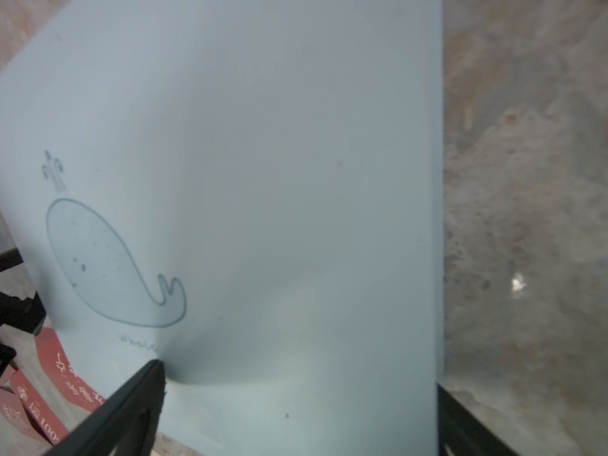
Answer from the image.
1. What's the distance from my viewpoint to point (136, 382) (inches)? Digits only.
3.0
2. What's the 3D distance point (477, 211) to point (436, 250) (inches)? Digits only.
0.6
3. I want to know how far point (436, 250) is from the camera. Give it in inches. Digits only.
3.5
